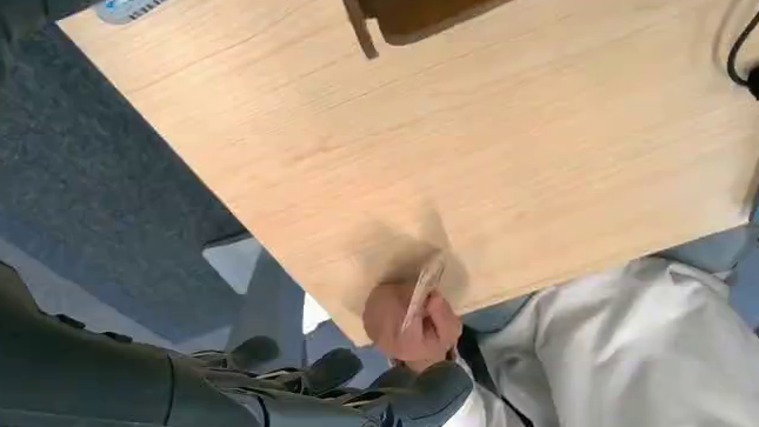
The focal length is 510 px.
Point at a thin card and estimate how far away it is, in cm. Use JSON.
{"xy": [430, 275], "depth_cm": 50.3}
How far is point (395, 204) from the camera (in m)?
0.45
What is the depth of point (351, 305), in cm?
55.9
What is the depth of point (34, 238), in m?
1.50
